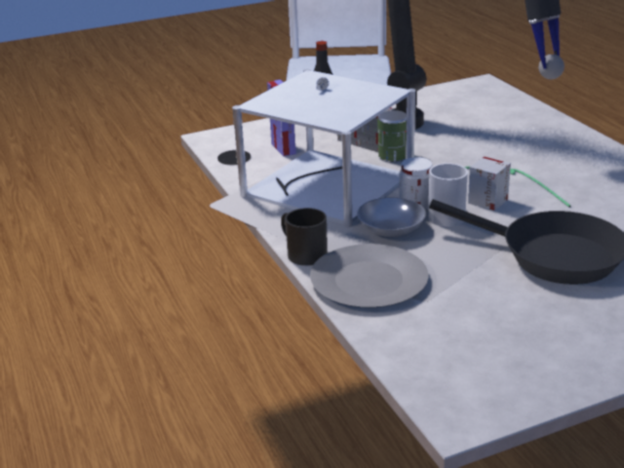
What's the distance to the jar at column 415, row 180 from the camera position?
~1.97 m
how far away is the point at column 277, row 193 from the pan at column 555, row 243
~0.63 m
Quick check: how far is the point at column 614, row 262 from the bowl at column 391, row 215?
~0.48 m
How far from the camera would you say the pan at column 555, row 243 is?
~1.87 m
